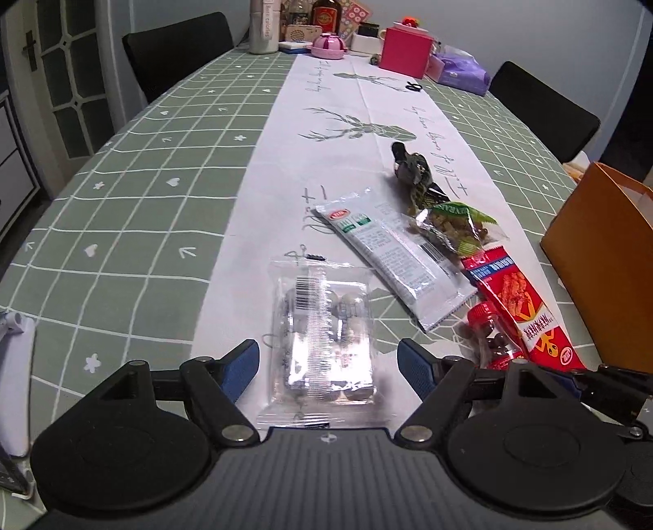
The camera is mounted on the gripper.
Camera distance of pixel (481, 136)?
A) 675 millimeters
B) 436 millimeters
C) 282 millimeters
D) 1043 millimeters
B)
Which object lies further away from the lens, the green checked tablecloth at (135, 228) or the white table runner at (327, 135)?
A) the green checked tablecloth
B) the white table runner
B)
Depth reading at pixel (209, 110)?
A) 1688 millimeters
B) 377 millimeters
C) 1024 millimeters
D) 621 millimeters
B)
